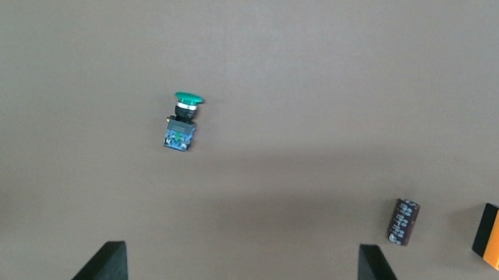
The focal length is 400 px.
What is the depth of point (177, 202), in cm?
57.9
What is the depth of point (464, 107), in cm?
57.4
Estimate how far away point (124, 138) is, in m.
0.57
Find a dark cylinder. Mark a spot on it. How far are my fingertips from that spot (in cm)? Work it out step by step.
Where the fingertips would meet: pixel (246, 254), depth ≈ 16.4 cm
Dark cylinder: pixel (404, 221), depth ≈ 55.8 cm
Forward = object depth - fingertip depth = 55.8 - 16.4 = 39.4 cm
Right of the fingertips ≈ 19.9 cm
Down from the fingertips ≈ 9.8 cm
Total distance = √(forward² + right² + down²) = √(39.4² + 19.9² + 9.8²) = 45.2 cm
